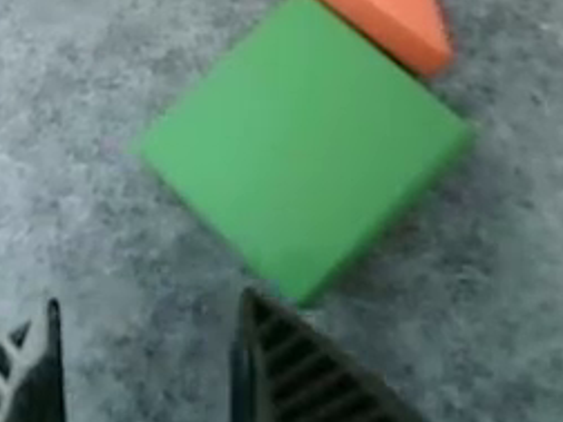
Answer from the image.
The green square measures 3.4 centimeters across.
